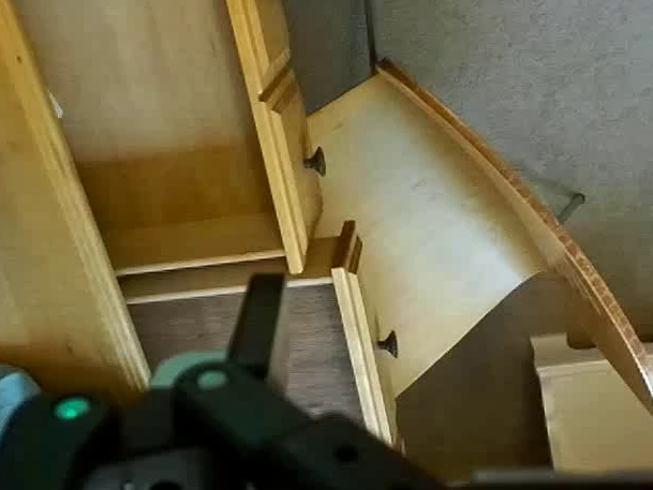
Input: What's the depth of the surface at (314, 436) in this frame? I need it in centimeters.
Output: about 9.5 centimeters
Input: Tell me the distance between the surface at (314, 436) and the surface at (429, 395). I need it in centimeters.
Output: about 162.9 centimeters
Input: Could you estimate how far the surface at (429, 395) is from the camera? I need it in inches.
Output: about 66.2 inches
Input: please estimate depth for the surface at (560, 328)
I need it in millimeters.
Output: about 1569 millimeters
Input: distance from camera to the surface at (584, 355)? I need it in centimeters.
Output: about 147.3 centimeters
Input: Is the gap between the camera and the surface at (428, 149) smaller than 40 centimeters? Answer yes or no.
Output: no
